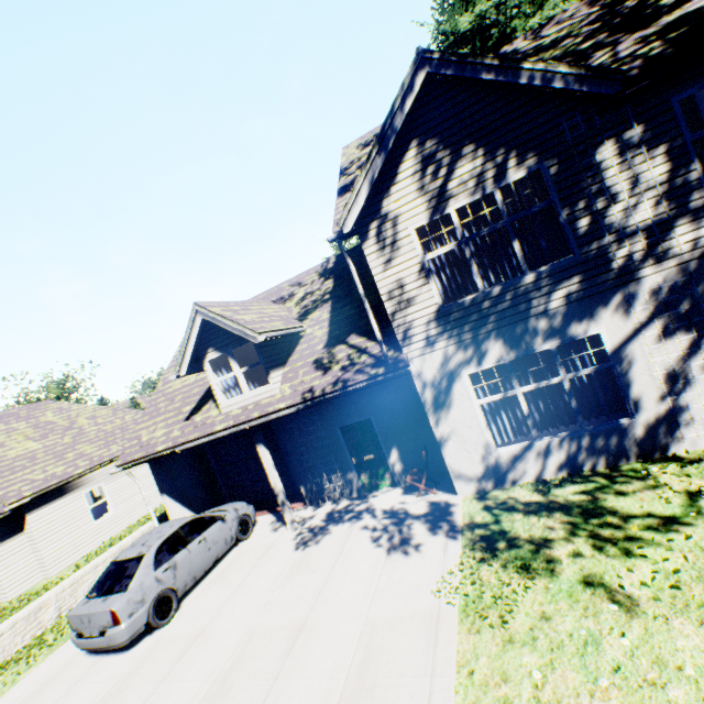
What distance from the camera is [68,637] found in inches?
356

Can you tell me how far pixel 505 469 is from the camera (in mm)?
8055

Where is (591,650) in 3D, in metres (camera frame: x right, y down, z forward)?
(2.79, 3.48, 4.11)

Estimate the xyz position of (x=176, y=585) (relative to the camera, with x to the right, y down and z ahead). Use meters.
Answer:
(-4.16, 5.55, 8.35)

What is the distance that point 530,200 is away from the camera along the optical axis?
751 cm

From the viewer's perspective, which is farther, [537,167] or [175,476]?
[175,476]

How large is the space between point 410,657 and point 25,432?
21.4 metres

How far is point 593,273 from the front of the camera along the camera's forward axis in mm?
7000

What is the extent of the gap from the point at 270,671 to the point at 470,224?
9068mm

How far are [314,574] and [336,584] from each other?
0.81 meters

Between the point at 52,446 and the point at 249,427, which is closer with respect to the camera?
the point at 249,427

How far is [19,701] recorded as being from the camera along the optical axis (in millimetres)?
7223

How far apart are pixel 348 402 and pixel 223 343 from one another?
4023mm

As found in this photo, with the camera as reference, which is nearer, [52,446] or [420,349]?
[420,349]

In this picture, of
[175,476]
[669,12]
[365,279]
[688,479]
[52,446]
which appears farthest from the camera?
[52,446]

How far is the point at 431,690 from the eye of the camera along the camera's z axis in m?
4.34

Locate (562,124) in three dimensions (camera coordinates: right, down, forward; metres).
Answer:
(4.08, -4.40, 6.82)

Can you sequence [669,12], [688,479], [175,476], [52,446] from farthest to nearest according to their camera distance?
[52,446] > [175,476] > [669,12] > [688,479]

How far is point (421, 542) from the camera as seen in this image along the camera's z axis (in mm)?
7266

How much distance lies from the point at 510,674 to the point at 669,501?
396 centimetres

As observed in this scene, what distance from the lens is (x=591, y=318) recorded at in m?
7.12

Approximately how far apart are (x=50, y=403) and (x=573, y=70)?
27.0 m

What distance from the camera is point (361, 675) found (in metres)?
4.88
